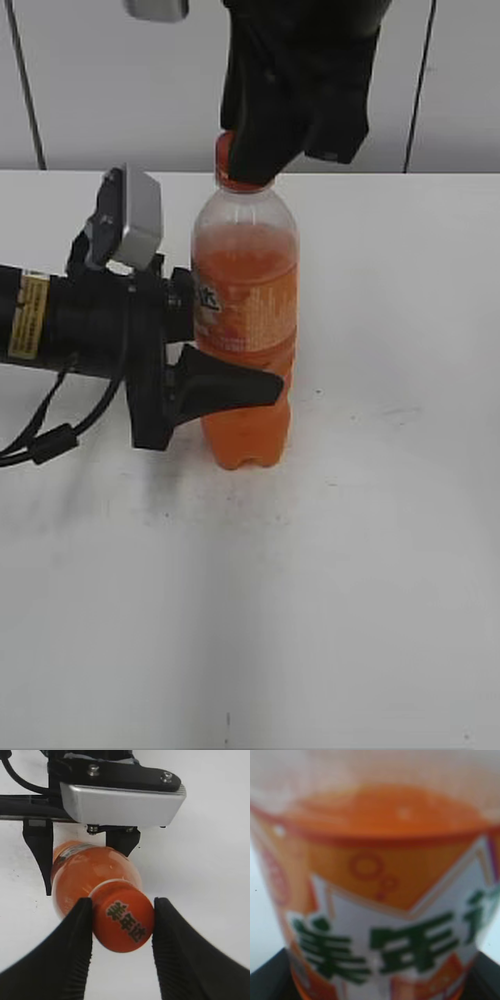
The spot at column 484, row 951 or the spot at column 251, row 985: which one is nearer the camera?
The spot at column 251, row 985.
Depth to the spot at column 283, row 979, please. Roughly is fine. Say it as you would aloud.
Eight centimetres.
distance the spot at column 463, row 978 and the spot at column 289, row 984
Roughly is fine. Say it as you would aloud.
Six centimetres.
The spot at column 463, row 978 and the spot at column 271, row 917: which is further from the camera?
The spot at column 271, row 917.
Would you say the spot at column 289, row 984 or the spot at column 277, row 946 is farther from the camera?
The spot at column 277, row 946.
